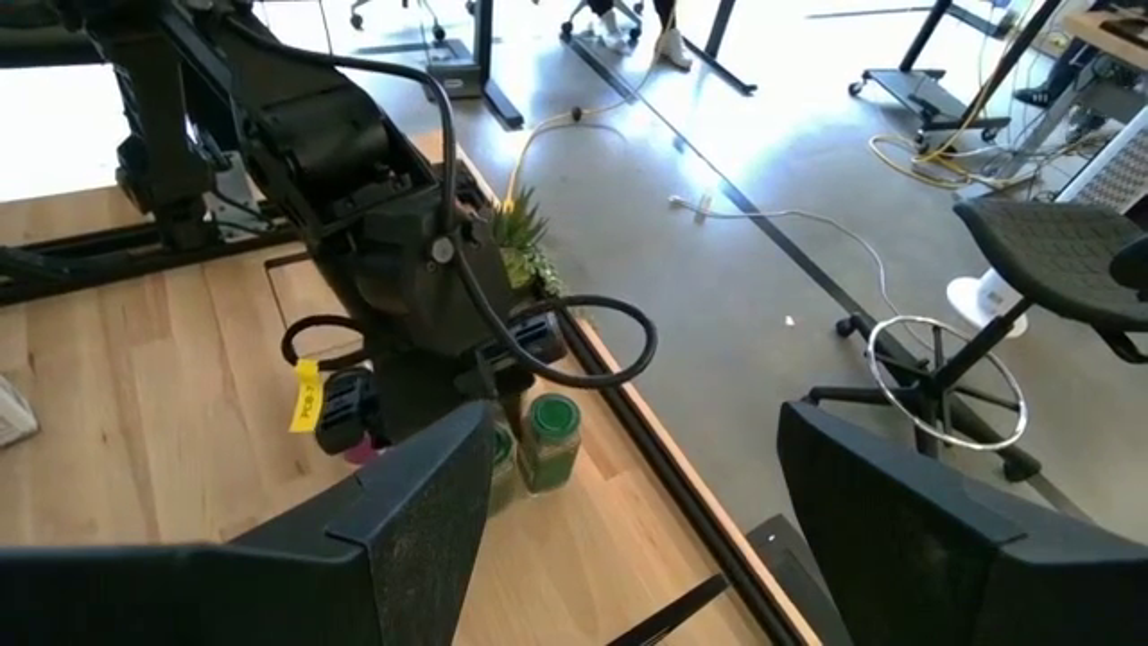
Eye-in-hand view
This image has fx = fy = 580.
true width of the green-lidded jar seen at (551, 438): 5.1 cm
the green-lidded jar seen at (551, 438) distance to camera: 47.6 cm
